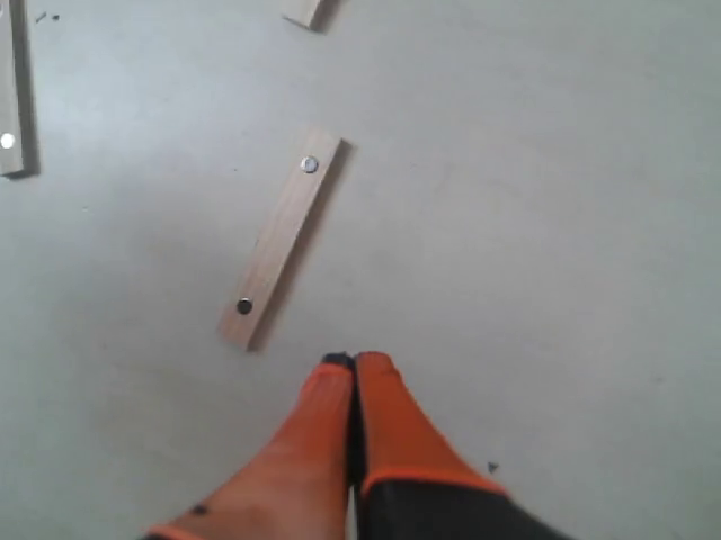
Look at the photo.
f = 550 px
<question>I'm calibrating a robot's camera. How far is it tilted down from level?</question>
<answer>77°</answer>
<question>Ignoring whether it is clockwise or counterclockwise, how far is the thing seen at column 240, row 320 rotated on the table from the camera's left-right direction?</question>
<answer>65°</answer>
